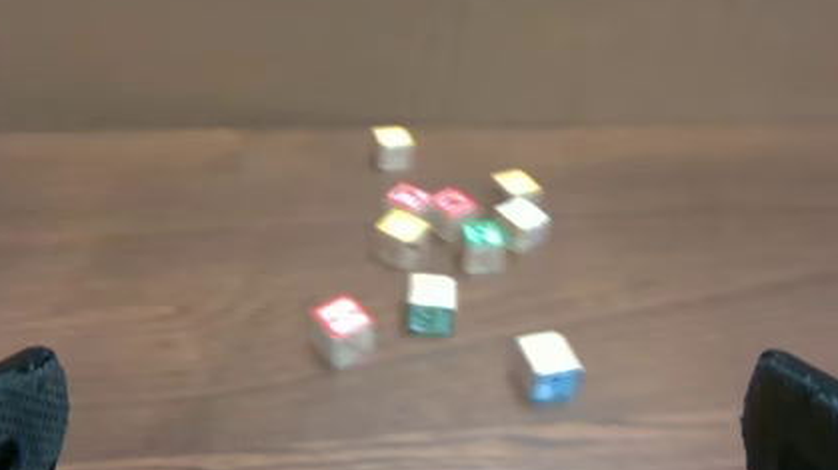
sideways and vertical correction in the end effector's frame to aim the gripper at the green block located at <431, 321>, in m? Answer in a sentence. It's 0.024m to the right and 0.232m down in the gripper's frame.
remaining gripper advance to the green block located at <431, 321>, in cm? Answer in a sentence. For the fingertips to be even with the green block located at <431, 321>, the arm must advance 28.7cm.
